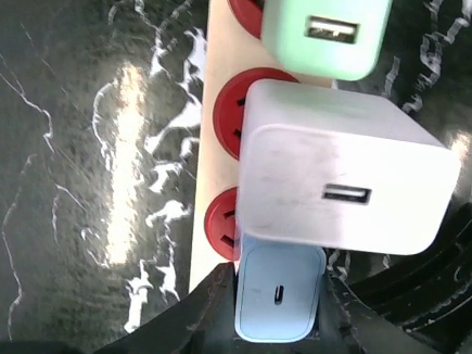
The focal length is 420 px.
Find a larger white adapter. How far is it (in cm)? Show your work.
Location: (342, 173)
Edges: (240, 156), (455, 182)
Size in pixels = √((455 − 240)² + (182 − 156)²) = 217 px
Actual size ≈ 5.4 cm
Distance = focal length × actual size / size in pixels = 420 × 5.4 / 217 = 10.5 cm
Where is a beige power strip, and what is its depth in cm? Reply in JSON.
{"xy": [233, 51], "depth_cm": 15.3}
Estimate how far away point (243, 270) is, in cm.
13.7
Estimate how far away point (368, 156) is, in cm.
10.3
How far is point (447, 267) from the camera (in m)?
0.145
